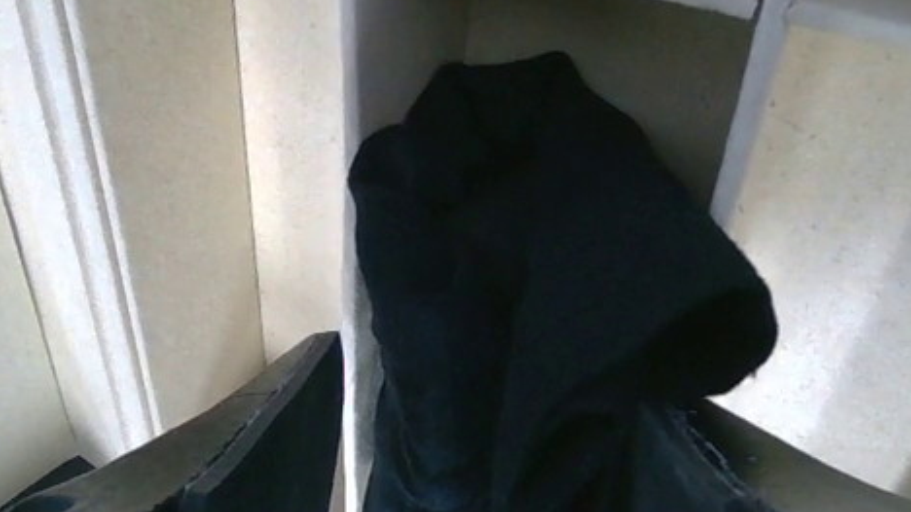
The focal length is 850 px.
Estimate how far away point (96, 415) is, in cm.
22.0
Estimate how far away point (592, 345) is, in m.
0.11
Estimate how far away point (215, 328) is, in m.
0.23
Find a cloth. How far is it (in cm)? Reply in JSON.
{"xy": [575, 302], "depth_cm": 11.6}
